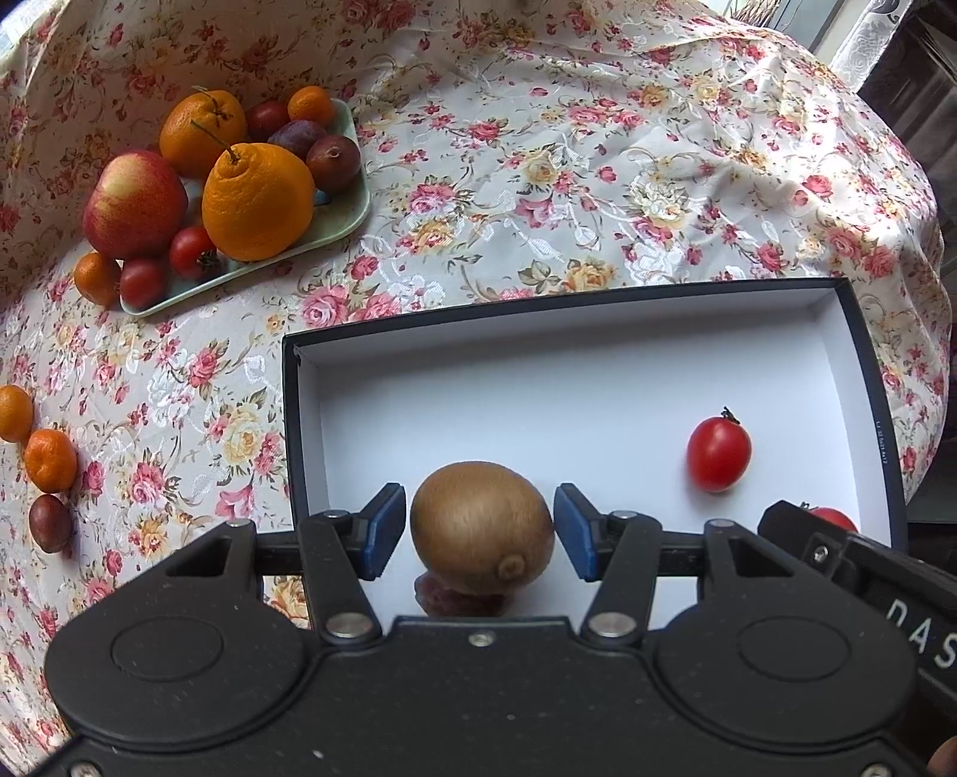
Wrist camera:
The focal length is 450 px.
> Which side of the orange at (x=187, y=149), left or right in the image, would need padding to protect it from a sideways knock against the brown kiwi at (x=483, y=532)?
right
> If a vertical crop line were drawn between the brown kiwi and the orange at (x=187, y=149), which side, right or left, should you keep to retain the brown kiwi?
right
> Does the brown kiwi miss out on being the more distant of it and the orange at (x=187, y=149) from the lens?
yes
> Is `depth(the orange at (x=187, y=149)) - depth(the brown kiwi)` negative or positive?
positive
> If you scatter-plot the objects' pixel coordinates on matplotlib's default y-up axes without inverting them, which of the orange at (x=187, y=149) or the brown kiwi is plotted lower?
the orange
